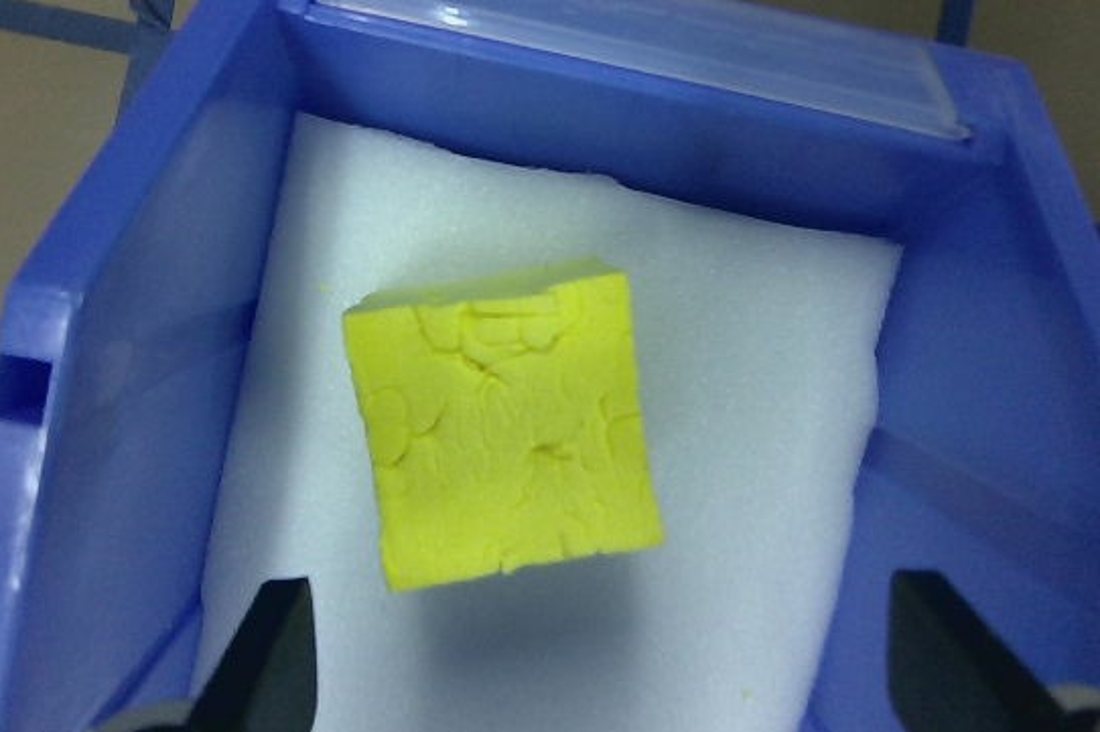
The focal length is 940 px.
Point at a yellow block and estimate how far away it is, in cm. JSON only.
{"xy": [496, 386], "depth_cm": 19.2}
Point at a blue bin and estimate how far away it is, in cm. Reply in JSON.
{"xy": [1013, 463], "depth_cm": 19.7}
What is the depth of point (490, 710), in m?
0.25
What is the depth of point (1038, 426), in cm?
19.2
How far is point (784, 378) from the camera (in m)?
0.25
